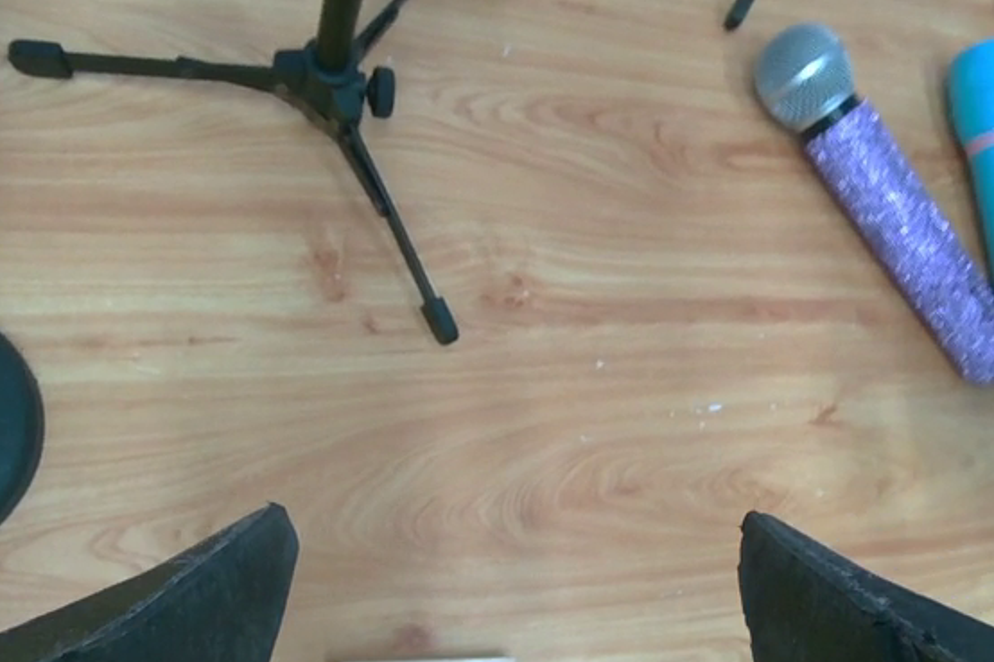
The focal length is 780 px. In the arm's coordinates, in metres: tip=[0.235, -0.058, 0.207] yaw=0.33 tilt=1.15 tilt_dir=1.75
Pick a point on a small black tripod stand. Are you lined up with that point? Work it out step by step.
Small black tripod stand: at (313, 76)
Spot straight below the gripper: (358, 573)
Gap right in the picture ≈ -0.038 m
Gap up in the picture ≈ 0.200 m
Picture right, in the arm's axes = (cos(yaw), sin(yaw)) = (cos(0.33), sin(0.33)) = (0.946, 0.324)
Picture up, in the arm's axes = (-sin(yaw), cos(yaw)) = (-0.324, 0.946)
Move = gap right × picture right + gap up × picture up = -0.038 × (0.946, 0.324) + 0.200 × (-0.324, 0.946) = (-0.101, 0.177) m
New position = tip + move = (0.235, -0.058) + (-0.101, 0.177) = (0.134, 0.119) m
Distance to move = √((-0.101)² + 0.177²) = 0.204 m
Lined up (within 0.02 m)? 0.204 ≥ 0.02, so no
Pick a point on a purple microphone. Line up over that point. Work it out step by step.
Purple microphone: at (804, 81)
Spot straight below the gripper: (358, 573)
Gap right in the picture ≈ 0.222 m
Gap up in the picture ≈ 0.274 m
Picture right, in the arm's axes = (cos(yaw), sin(yaw)) = (cos(0.33), sin(0.33)) = (0.946, 0.324)
Picture up, in the arm's axes = (-sin(yaw), cos(yaw)) = (-0.324, 0.946)
Move = gap right × picture right + gap up × picture up = 0.222 × (0.946, 0.324) + 0.274 × (-0.324, 0.946) = (0.121, 0.331) m
New position = tip + move = (0.235, -0.058) + (0.121, 0.331) = (0.356, 0.273) m
Distance to move = √(0.121² + 0.331²) = 0.352 m
Lined up already (within 0.02 m)? 0.352 ≥ 0.02, so no
